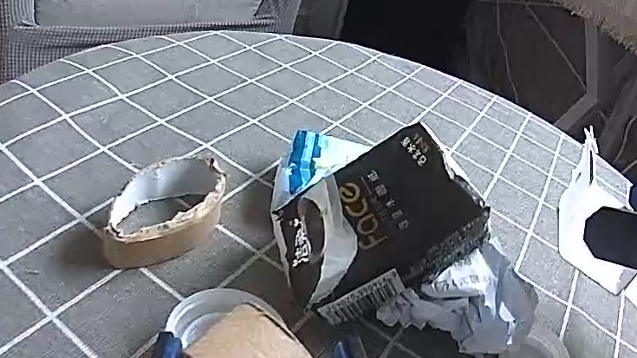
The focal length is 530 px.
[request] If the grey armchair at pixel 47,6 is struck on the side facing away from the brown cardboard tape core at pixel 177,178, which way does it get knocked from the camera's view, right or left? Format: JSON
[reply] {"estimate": "right"}
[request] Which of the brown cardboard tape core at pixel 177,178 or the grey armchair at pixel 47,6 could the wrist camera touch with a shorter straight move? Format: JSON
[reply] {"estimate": "the brown cardboard tape core"}
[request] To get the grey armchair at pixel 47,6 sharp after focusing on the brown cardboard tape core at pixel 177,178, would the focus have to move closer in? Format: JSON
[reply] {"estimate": "no"}
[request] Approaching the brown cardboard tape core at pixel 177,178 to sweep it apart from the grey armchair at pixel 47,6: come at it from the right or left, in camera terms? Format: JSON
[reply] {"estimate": "left"}
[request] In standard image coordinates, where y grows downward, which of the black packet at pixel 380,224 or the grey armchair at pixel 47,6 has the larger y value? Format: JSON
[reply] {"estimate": "the black packet"}
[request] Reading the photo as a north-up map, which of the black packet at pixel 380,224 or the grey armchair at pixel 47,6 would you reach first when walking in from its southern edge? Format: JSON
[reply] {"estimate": "the black packet"}
